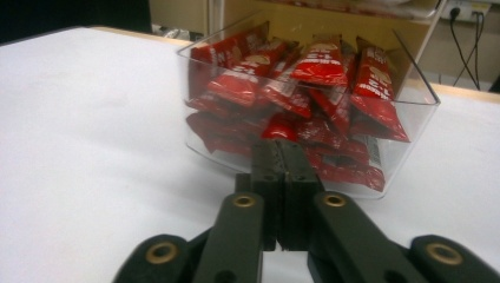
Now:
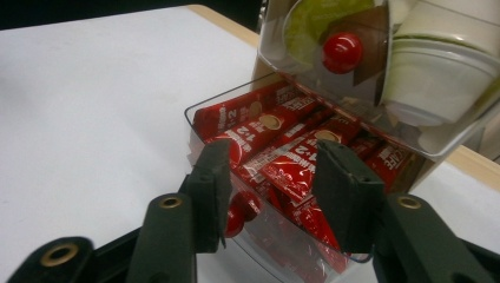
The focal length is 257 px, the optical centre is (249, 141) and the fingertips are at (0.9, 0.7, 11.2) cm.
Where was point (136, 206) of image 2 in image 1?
[141, 211]
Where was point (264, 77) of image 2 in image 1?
[237, 22]
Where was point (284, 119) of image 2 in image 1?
[269, 56]
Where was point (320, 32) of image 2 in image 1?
out of view
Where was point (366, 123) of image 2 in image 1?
[354, 9]
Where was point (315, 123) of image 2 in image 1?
[295, 55]
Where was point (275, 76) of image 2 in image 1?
[246, 21]
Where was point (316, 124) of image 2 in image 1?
[296, 57]
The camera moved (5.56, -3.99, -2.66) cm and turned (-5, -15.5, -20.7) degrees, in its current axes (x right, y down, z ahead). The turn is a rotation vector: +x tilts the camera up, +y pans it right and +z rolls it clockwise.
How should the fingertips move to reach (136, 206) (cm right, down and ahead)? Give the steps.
Match in image 1: (141, 211)
Lens distortion: small
Corrected for the turn = (141, 211) rotated by (5, 15.5, 20.7) degrees = (204, 156)
Disparity in x = 204 - 136 = 68 px
Pixels from centre = 204 - 249 = -45 px
Depth = (focal length * move right - pixels from centre * move ahead) / disparity = (257 * 5.56 - (-45) * (-2.66)) / 68 = (1428.92 - 119.7) / 68 = 1309.22 / 68 = 19.3 cm
Right of the camera: about -8.6 cm
Down from the camera: about 5.0 cm
Offset = (right, down, depth) - fingertips = (-8.6, 5.0, 19.3) - (0.9, 0.7, 11.2) = (-9.5, 4.3, 8.1) cm
Between the fingers? no
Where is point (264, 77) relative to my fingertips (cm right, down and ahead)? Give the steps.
Match in image 1: (237, 22)
Lens distortion: small
Corrected for the turn = (237, 22) rotated by (5, 15.5, 20.7) degrees = (359, 4)
Disparity in x = 359 - 264 = 95 px
Pixels from centre = 359 - 249 = 110 px
Depth = (focal length * move right - pixels from centre * move ahead) / disparity = (257 * 5.56 - 110 * (-2.66)) / 95 = (1428.92 - (-292.6)) / 95 = 1721.52 / 95 = 18.1 cm
Right of the camera = (x - centre x) * depth / focal length = (264 - 249) * 18.1 / 257 = 1.1 cm
Down from the camera = (y - centre y) * depth / focal length = (77 - 141) * 18.1 / 257 = -4.5 cm
Offset = (right, down, depth) - fingertips = (1.1, -4.5, 18.1) - (0.9, 0.7, 11.2) = (0.2, -5.2, 6.9) cm
Between the fingers? no
